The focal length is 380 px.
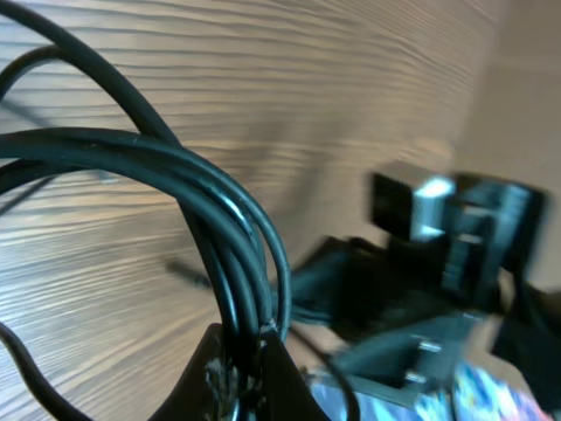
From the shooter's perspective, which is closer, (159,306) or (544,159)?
(159,306)

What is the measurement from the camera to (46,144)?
75 mm

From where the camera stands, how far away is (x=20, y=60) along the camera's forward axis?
0.17 m

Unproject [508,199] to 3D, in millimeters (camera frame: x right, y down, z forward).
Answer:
(155, -7, 270)

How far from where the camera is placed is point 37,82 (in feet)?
0.60

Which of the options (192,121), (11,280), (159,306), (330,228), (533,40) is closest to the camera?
(11,280)

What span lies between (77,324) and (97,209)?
0.282 feet

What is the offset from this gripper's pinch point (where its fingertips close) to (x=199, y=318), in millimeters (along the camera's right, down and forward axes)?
(-69, 69, 262)

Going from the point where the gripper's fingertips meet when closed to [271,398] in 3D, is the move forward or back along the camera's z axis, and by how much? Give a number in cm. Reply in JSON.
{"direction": "back", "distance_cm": 3.4}

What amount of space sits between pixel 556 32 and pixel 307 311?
73.0 centimetres

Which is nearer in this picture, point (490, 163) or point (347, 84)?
point (347, 84)

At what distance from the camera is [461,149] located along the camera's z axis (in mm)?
792

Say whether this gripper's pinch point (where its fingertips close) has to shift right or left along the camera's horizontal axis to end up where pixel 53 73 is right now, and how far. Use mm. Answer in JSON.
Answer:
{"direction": "left", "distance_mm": 110}

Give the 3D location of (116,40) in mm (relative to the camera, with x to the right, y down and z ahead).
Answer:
(-93, -96, 207)

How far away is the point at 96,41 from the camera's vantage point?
19.9cm

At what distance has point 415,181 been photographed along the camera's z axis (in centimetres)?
22.8

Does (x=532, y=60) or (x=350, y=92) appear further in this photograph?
(x=532, y=60)

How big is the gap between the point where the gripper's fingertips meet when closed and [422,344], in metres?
0.15

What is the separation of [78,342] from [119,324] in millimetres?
32

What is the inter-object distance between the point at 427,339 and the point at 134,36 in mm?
237

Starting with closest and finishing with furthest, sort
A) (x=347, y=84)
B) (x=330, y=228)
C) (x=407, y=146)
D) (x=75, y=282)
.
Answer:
(x=75, y=282) < (x=347, y=84) < (x=330, y=228) < (x=407, y=146)

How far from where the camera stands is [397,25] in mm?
440

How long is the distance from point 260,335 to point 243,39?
0.806 ft

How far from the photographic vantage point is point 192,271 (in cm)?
32.5

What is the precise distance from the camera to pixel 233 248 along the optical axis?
86 millimetres

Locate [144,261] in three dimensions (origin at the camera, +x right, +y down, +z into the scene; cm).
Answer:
(-10.3, 3.8, 27.9)

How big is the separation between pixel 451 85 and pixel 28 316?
0.66 meters
